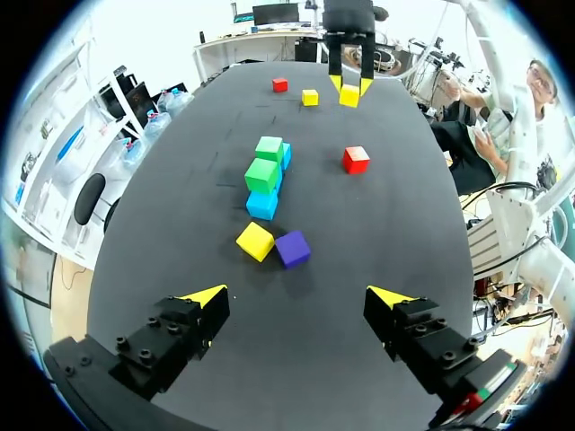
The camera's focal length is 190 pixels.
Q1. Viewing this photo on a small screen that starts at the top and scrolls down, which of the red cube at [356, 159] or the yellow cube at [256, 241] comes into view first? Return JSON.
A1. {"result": "the red cube"}

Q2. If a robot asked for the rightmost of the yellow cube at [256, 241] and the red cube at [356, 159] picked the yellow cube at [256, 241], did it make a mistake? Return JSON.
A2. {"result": "yes"}

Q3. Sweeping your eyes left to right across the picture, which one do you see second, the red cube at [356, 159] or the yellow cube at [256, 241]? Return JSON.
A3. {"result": "the red cube"}

